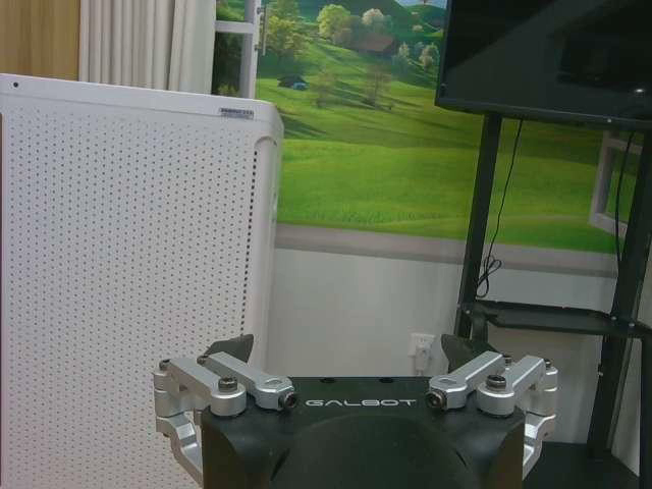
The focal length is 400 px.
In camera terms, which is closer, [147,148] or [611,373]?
[147,148]

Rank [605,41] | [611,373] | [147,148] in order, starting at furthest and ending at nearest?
1. [611,373]
2. [605,41]
3. [147,148]

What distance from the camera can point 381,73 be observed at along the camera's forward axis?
128.8 cm

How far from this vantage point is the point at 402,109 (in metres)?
1.302

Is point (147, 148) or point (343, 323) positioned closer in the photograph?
point (147, 148)

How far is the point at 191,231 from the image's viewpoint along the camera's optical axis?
83.7cm

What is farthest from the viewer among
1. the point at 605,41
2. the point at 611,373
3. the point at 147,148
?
the point at 611,373

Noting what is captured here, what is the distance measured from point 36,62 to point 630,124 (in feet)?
5.094

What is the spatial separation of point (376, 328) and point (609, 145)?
99.0 cm

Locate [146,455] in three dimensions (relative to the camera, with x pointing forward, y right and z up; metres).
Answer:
(0.901, -0.409, -0.465)

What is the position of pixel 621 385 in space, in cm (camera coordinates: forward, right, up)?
(132.6, 98.7, -45.0)

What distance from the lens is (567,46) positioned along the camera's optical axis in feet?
3.412

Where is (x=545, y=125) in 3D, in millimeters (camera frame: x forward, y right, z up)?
(1299, 716, 410)

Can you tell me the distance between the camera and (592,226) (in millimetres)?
1350

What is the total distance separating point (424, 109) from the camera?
4.272 ft

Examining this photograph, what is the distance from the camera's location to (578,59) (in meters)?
1.046

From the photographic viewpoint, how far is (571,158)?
1319 mm

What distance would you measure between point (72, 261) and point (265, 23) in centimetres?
92.5

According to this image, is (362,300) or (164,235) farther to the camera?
(362,300)

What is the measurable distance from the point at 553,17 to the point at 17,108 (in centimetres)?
127.2

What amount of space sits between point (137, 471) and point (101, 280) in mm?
445

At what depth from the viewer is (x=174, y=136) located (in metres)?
0.810

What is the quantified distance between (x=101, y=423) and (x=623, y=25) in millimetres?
1618
